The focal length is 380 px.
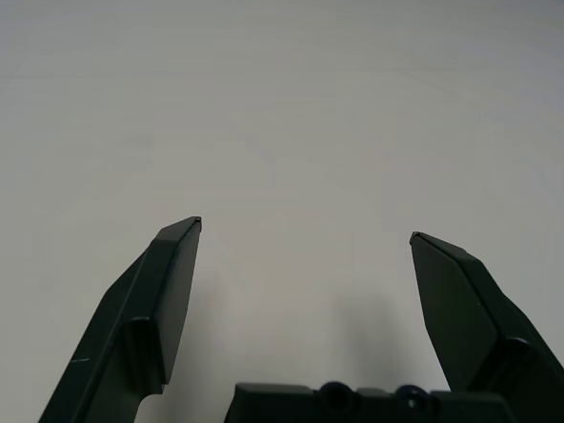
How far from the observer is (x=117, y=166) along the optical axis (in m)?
0.249

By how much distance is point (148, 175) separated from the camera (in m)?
0.245

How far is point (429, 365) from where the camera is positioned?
0.569 ft

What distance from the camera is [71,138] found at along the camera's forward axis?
0.869ft
